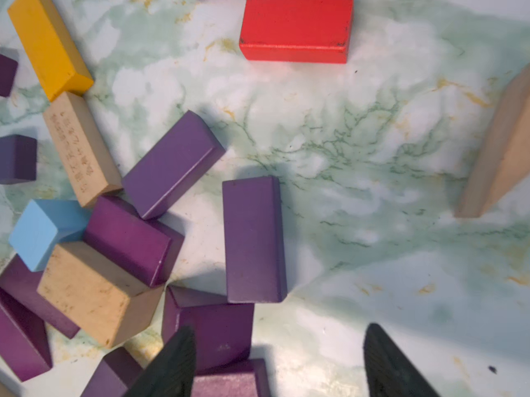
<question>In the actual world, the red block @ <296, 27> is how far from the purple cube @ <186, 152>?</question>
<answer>8.9 cm</answer>
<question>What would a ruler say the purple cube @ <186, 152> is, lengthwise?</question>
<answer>6.3 cm</answer>
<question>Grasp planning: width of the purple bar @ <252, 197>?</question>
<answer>3.1 cm</answer>
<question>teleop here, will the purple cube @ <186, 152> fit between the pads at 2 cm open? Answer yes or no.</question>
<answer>No</answer>
